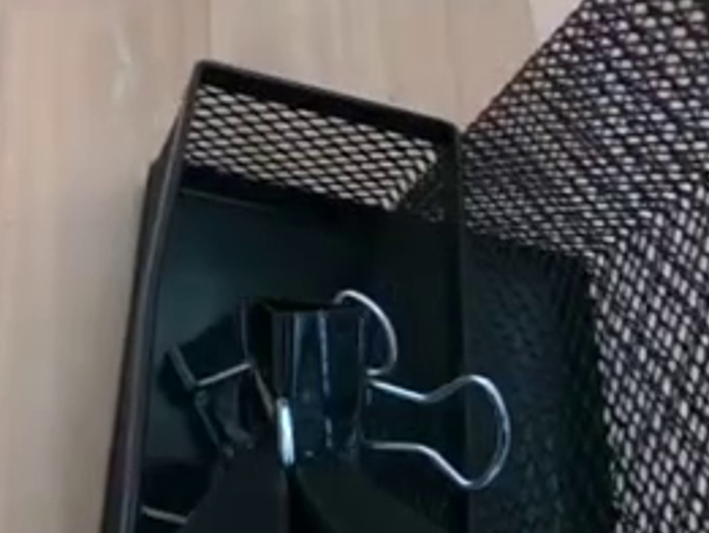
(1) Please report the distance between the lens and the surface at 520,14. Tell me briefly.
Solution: From the lens, the surface at 520,14 is about 26.4 cm away.
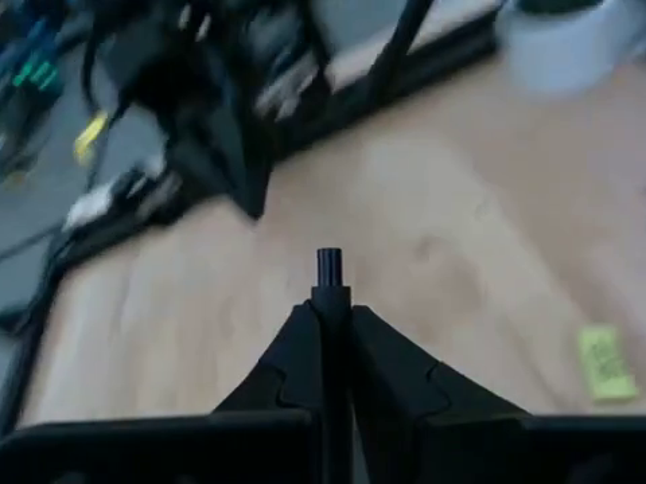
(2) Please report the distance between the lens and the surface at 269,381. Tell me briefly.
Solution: From the lens, the surface at 269,381 is about 6.8 cm away.
